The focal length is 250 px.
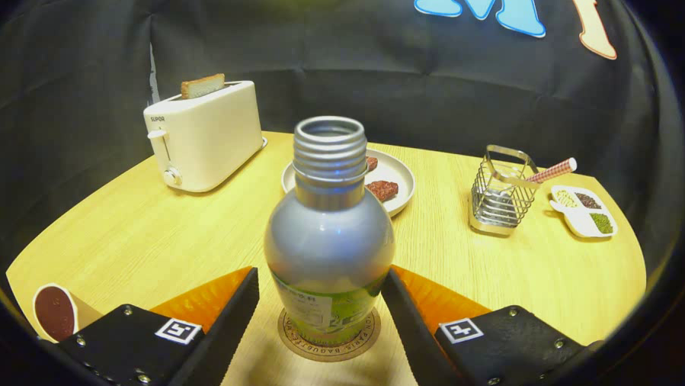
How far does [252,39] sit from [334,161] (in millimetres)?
665

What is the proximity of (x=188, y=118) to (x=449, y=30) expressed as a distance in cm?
54.9

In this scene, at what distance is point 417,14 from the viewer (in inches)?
15.28

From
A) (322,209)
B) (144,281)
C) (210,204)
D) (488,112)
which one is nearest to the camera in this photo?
(322,209)

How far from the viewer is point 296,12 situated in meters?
0.444

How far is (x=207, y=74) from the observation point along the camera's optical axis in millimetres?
606

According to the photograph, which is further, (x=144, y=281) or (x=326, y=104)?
(x=326, y=104)

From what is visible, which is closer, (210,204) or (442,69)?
(210,204)

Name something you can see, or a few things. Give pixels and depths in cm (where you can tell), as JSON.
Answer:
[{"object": "wire holder", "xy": [501, 194]}, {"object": "round brown coaster", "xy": [328, 352], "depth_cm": 17.2}, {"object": "white toaster", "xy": [203, 137], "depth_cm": 33.7}, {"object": "white plate", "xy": [404, 181], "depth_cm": 38.2}, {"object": "wooden table", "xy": [149, 239], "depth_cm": 27.9}, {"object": "cup", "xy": [55, 310]}]

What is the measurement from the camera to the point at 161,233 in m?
0.290

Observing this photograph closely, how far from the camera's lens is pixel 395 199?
0.354 meters

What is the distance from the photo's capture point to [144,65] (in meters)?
0.595

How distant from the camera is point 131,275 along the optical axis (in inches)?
8.82

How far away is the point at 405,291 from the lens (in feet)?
0.377

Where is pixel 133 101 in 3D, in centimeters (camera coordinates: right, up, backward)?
(-77.4, 37.3, -62.3)

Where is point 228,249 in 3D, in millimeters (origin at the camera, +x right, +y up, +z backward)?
(-138, -82, -279)

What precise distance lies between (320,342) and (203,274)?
0.552 feet

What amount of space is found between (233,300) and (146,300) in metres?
0.221
